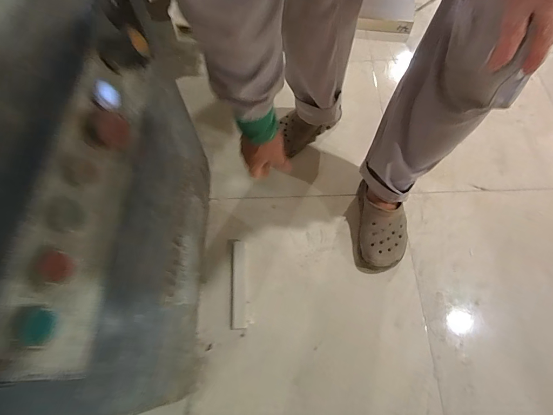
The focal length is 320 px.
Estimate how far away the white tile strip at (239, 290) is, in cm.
74.1
